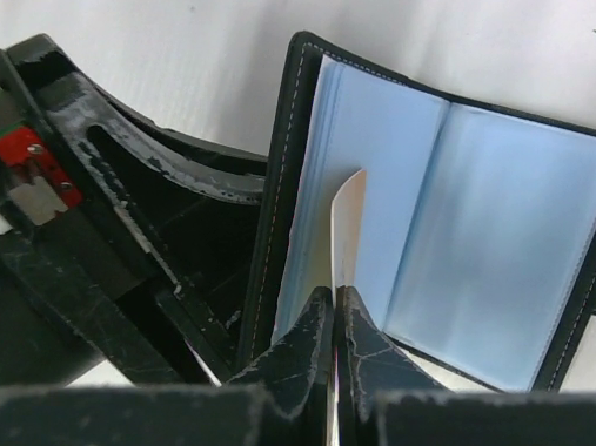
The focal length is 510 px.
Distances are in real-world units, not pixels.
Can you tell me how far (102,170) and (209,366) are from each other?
0.068 metres

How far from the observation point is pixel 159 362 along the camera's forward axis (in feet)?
0.444

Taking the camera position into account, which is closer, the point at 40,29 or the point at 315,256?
the point at 315,256

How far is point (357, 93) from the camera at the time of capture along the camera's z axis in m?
0.153

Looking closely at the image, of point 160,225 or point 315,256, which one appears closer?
point 160,225

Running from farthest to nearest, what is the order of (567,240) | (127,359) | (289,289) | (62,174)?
(567,240)
(289,289)
(127,359)
(62,174)

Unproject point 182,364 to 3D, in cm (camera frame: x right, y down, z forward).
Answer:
(-3.2, 4.0, 14.6)

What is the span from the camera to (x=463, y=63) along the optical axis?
190mm

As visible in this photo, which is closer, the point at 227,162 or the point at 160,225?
the point at 160,225

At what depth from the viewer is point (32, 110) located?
10.8 centimetres

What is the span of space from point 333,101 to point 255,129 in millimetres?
82

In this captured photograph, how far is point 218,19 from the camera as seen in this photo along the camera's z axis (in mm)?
225

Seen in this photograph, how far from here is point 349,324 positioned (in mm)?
109

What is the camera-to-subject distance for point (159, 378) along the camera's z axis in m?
0.138

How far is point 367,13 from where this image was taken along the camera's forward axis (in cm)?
20.2

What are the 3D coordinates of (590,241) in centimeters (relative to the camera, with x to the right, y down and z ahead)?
(10.8, 0.7, 17.8)

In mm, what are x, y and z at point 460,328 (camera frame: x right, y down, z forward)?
(66, 43, 202)

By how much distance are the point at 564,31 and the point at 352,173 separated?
9.7cm

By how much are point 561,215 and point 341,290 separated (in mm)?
98

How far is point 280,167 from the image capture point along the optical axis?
0.141 m

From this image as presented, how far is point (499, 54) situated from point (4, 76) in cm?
15.9

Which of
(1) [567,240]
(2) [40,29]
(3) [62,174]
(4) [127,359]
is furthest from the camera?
(2) [40,29]

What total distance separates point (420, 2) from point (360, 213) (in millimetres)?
89
